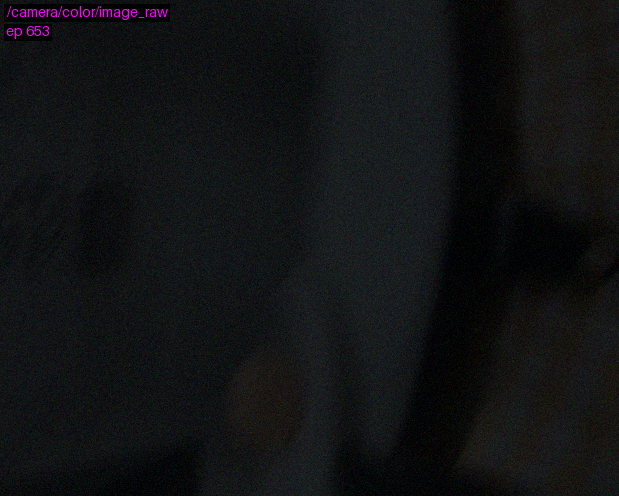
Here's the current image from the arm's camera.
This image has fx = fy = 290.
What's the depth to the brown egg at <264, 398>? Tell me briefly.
Looks like 12.7 centimetres.
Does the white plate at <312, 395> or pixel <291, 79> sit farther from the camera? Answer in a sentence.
Pixel <291, 79> is further.
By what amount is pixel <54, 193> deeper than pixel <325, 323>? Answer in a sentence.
Pixel <54, 193> sits 9.6 centimetres further back.
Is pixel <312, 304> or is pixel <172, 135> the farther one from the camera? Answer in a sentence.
It's pixel <172, 135>.
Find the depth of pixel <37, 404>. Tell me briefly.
About 16.9 centimetres.
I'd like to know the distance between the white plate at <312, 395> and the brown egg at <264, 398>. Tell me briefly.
Looks like 2.6 centimetres.
